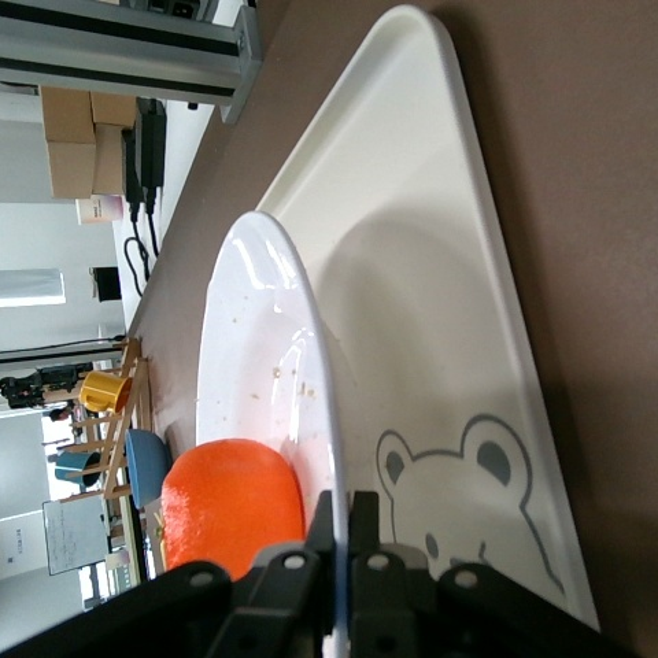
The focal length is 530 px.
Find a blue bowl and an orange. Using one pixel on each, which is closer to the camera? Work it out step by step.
Blue bowl: pixel (147, 453), depth ~ 88.2 cm
Orange: pixel (229, 492), depth ~ 22.3 cm
Compare the depths: 22.3 < 88.2
Closer to the camera: orange
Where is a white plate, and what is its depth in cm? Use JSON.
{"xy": [263, 363], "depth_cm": 27.3}
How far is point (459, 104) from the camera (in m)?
0.178
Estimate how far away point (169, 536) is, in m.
0.211
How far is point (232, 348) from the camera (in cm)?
28.6
